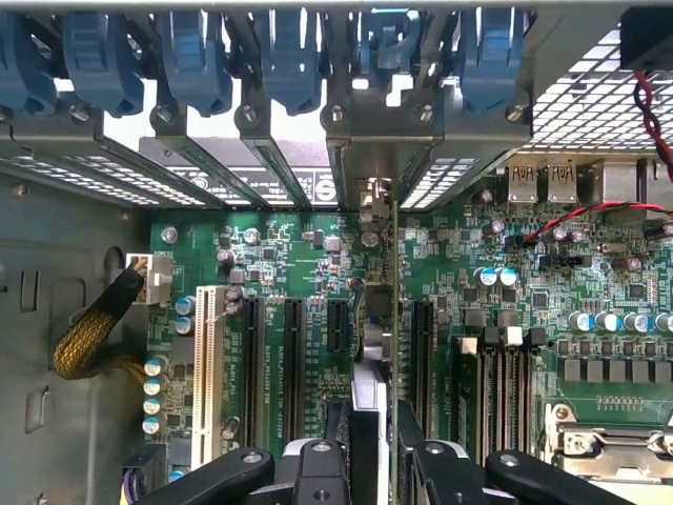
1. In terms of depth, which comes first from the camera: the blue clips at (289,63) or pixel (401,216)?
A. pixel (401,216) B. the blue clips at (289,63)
B.
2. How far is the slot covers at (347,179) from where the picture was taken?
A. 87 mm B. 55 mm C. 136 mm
C.
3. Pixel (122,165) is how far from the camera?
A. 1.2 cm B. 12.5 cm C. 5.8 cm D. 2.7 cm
B.
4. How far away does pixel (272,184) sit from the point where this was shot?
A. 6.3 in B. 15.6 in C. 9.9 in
A.
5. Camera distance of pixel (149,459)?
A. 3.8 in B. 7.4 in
B.
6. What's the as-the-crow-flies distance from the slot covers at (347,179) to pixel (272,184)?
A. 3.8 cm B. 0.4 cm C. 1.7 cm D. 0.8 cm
A.
